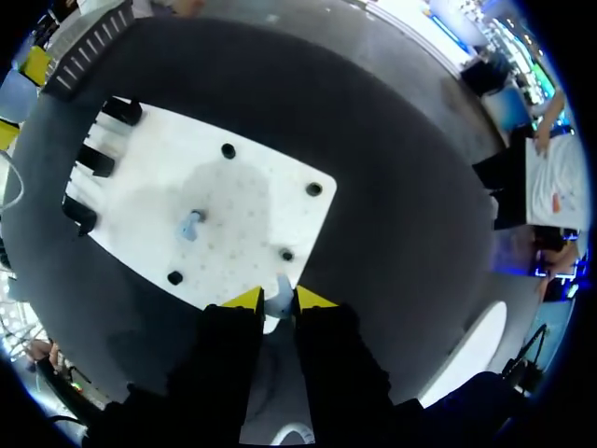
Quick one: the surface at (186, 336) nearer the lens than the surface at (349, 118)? yep
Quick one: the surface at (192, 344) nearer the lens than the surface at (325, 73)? yep
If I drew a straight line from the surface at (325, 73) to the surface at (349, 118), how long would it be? 66 mm
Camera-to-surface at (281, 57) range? 175 mm
